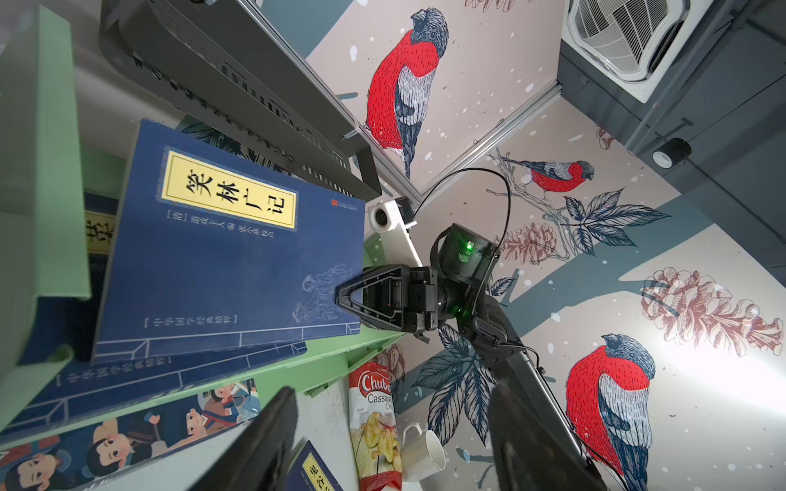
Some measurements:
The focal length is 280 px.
Prompt: In the photo, is the colourful cartoon book located at (77, 459) right or left of the top navy book located at (238, 244)? Answer in JSON.
Response: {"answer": "left"}

Prompt: Keeping the colourful cartoon book located at (77, 459) where it is, which way must the yellow label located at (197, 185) be moved to reach it, right or left? Answer in JSON.
Response: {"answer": "left"}

Prompt: Given a 0.05 m finger opening, is the yellow label narrow enough? Answer in JSON.
Response: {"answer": true}

Prompt: To reach the colourful cartoon book located at (77, 459), which vertical direction in the picture must the yellow label travel? Answer in JSON.
Response: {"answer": "down"}

Prompt: To get the top navy book located at (238, 244) onto the colourful cartoon book located at (77, 459), is the required image direction down or up? Answer in JSON.
Response: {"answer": "down"}

